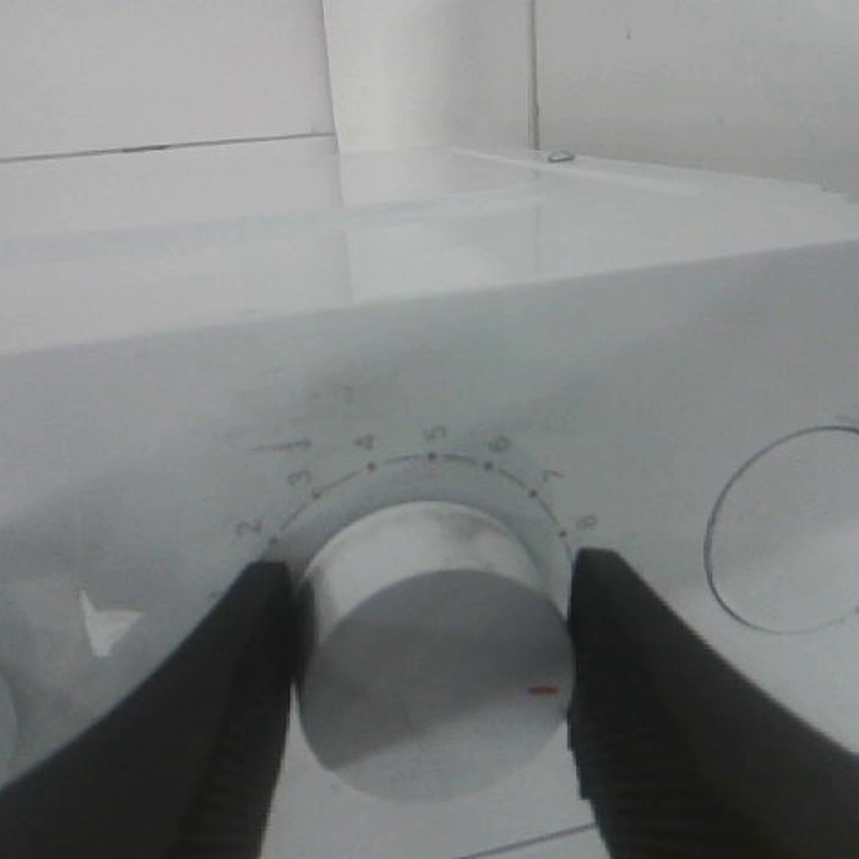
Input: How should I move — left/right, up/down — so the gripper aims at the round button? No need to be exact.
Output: right 6 cm, then up 0 cm
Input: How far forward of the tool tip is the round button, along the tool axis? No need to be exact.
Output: approximately 2 cm
